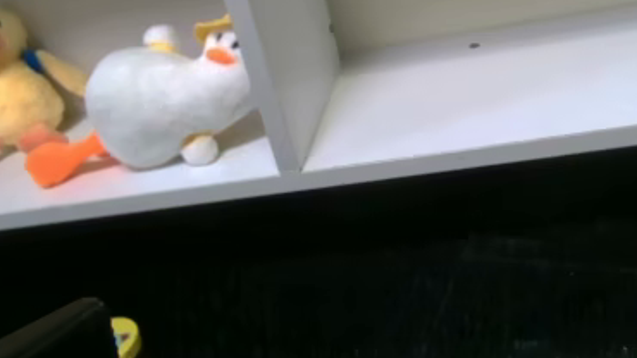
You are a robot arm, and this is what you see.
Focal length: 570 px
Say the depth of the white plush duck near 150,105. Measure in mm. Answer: 340 millimeters
